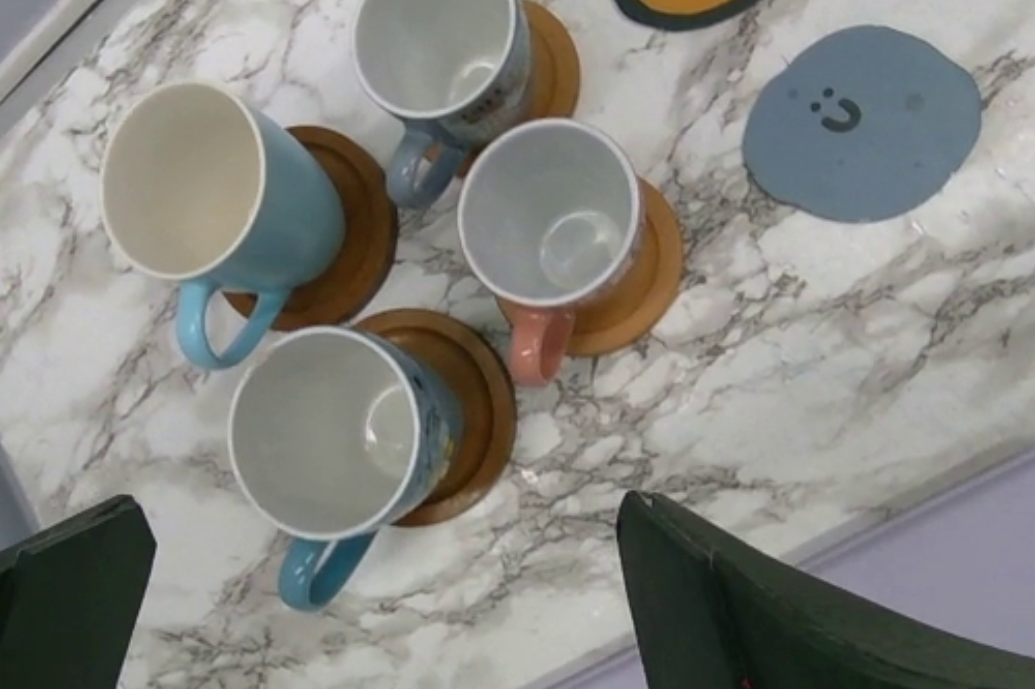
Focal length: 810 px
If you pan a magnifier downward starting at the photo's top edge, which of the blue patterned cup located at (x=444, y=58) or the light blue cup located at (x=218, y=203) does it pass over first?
The blue patterned cup.
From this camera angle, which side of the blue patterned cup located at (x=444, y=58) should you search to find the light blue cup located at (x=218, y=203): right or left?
Left.
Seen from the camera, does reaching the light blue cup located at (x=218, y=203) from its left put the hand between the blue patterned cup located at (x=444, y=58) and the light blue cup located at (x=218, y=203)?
No.
